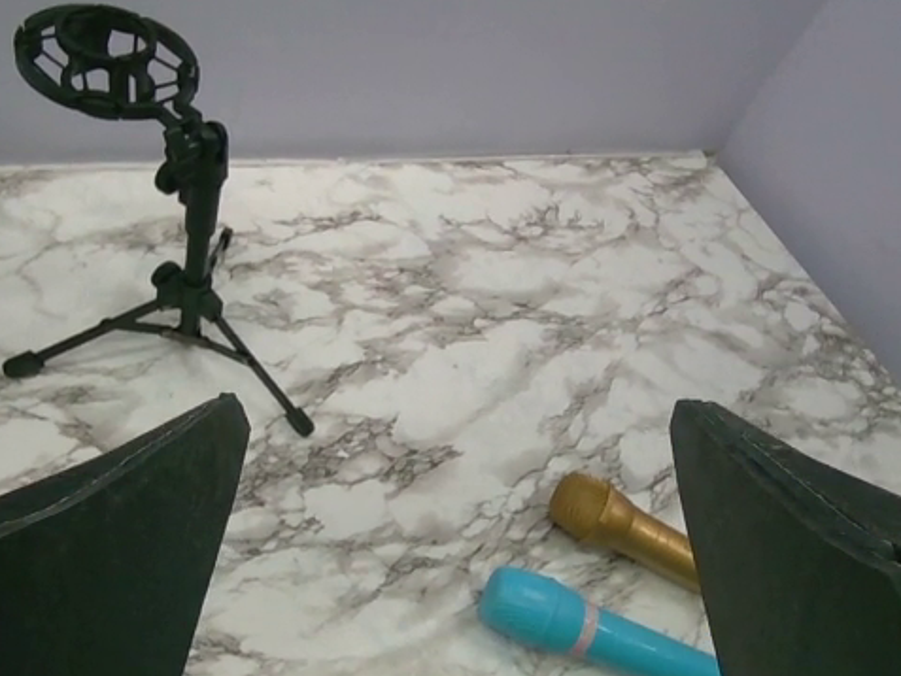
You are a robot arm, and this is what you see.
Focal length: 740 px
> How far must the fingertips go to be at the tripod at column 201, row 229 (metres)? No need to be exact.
0.36
